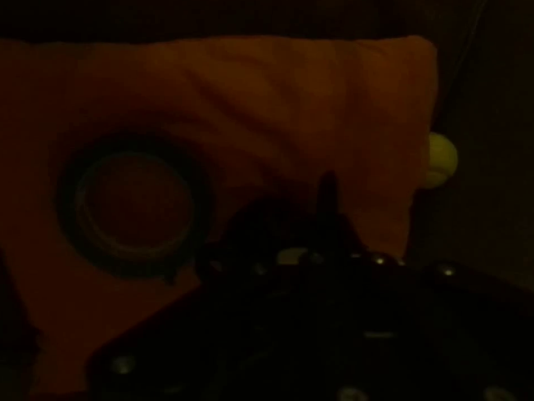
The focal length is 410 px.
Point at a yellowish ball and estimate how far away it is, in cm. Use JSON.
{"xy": [443, 161], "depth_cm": 41.5}
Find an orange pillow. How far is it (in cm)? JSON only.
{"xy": [245, 80], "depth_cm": 29.9}
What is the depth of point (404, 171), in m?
0.340
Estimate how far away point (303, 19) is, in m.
0.358
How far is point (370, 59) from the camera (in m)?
0.325
